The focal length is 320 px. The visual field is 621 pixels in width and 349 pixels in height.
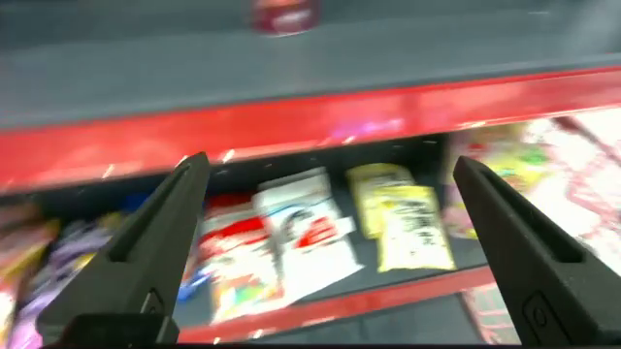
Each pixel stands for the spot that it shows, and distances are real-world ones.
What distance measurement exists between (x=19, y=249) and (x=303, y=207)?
528mm

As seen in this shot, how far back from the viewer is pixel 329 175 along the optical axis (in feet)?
2.449

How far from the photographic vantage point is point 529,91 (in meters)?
0.275

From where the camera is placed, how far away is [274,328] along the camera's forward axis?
22.05 inches

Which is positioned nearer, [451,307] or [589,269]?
[589,269]

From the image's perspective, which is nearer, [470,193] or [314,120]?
[470,193]

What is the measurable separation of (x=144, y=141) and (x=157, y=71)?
0.256 feet

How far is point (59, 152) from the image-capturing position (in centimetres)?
23.0

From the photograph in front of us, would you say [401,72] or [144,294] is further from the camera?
[401,72]

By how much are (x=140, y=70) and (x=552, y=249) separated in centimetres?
31.2

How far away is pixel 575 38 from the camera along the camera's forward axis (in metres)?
0.316

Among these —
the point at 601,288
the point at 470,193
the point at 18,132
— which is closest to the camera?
the point at 601,288

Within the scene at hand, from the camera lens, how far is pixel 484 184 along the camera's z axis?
0.110 m

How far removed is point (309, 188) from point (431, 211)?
25.6 centimetres

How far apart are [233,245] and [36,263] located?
1.192 feet

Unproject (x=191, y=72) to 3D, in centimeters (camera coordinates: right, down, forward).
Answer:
(-10.2, -9.4, 27.5)

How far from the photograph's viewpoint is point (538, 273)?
3.23 inches

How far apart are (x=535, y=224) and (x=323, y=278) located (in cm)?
50.5

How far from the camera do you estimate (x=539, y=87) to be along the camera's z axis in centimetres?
27.6

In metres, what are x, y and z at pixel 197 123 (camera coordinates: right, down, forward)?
(-0.085, -0.043, 0.240)

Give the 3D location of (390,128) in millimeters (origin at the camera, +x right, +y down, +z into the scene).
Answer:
(67, -44, 265)

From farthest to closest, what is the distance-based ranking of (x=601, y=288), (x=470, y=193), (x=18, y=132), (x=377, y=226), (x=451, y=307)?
(x=451, y=307) > (x=377, y=226) > (x=18, y=132) > (x=470, y=193) > (x=601, y=288)

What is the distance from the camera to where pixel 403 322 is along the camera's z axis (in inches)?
35.29
